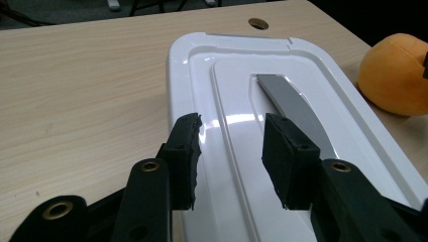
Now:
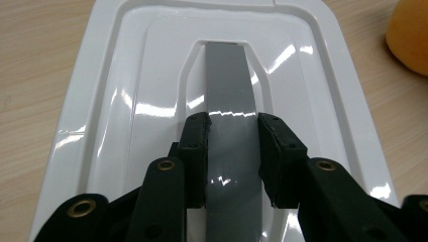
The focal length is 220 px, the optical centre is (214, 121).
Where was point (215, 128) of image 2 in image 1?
hidden
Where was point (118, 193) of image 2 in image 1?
hidden
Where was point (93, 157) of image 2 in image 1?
hidden
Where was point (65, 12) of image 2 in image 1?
[101, 57]
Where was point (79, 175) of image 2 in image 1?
hidden
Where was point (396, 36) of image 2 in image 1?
[367, 83]
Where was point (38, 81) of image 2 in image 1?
[78, 111]
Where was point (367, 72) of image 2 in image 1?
hidden
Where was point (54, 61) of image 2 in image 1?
[92, 95]
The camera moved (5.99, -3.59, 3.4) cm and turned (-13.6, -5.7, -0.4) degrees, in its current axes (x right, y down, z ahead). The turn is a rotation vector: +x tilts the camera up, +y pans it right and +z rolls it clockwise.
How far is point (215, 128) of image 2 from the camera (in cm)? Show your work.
Same point in image 1: hidden, so can't triangulate
Depth ≈ 11.0 cm
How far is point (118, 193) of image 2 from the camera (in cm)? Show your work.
Same point in image 1: hidden, so can't triangulate
Depth ≈ 12.4 cm
